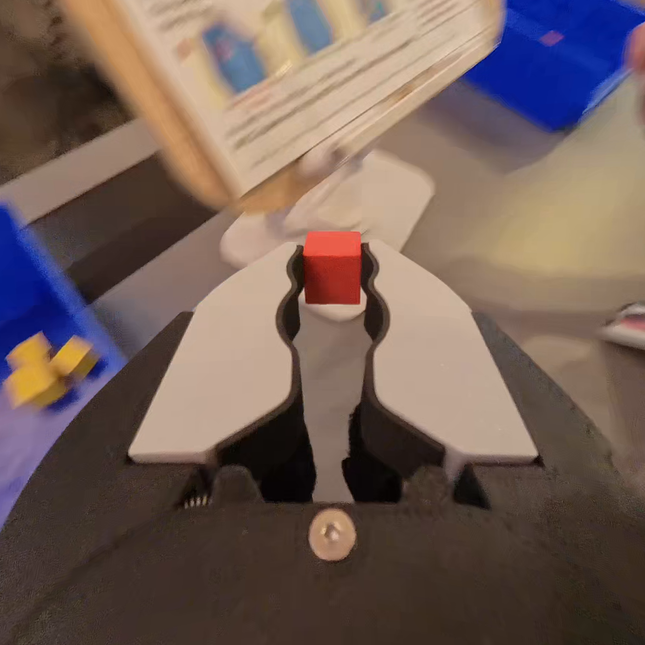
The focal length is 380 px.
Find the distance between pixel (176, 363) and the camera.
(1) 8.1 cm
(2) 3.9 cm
1
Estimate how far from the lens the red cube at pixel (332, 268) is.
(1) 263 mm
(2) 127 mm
2
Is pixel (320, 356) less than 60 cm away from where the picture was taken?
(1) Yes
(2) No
1
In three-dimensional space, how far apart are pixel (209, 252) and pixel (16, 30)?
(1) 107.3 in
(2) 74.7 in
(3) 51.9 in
1
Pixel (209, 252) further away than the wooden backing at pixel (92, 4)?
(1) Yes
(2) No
1
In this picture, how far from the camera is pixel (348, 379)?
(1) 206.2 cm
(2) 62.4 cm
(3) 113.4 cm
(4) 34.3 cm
4
